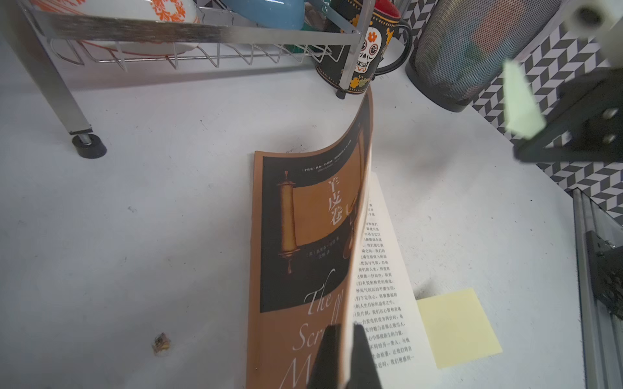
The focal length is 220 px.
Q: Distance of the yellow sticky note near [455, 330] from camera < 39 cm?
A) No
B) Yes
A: B) Yes
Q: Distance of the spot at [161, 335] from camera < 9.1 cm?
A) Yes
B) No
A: B) No
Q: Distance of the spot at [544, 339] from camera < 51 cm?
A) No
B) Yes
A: B) Yes
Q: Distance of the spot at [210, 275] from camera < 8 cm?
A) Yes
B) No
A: B) No
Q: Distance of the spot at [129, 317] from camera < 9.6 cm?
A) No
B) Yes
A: A) No
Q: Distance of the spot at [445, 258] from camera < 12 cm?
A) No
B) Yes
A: A) No
